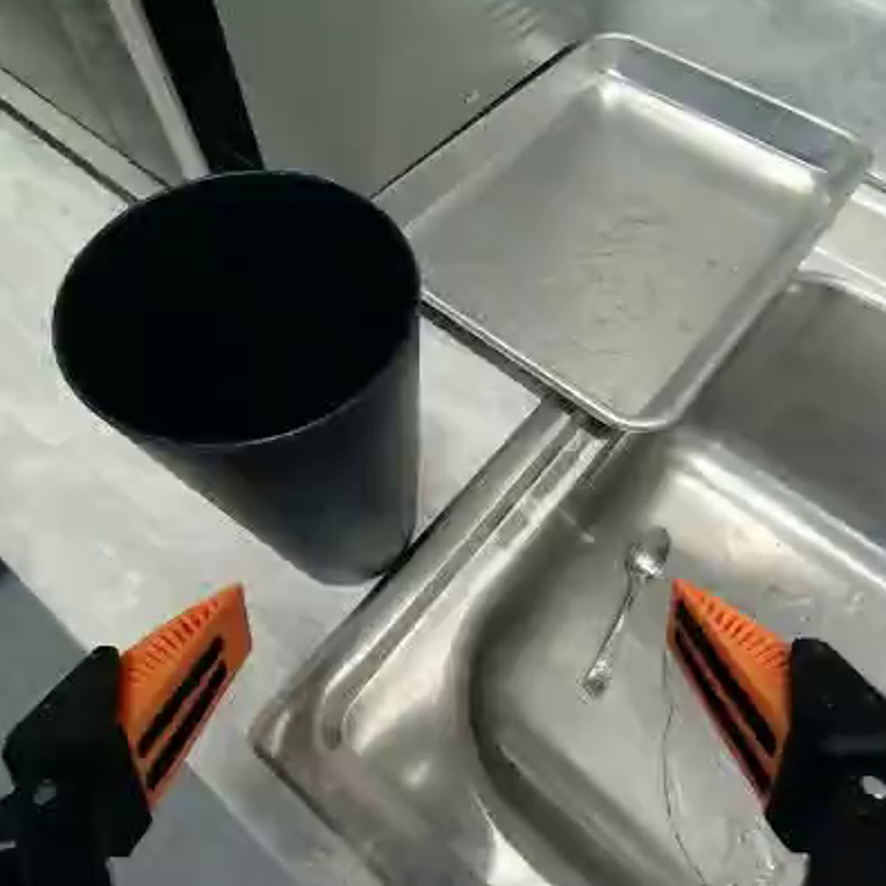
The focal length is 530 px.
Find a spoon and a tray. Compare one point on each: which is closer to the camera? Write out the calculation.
Spoon: at (617, 622), depth ≈ 47.0 cm
Tray: at (613, 229), depth ≈ 36.9 cm
Compare the depths: 36.9 < 47.0
Answer: tray
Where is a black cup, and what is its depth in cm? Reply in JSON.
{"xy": [310, 456], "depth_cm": 12.7}
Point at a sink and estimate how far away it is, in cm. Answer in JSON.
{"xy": [391, 658], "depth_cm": 26.0}
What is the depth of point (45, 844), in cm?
9.4
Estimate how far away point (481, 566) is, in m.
0.275
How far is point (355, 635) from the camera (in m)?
0.261
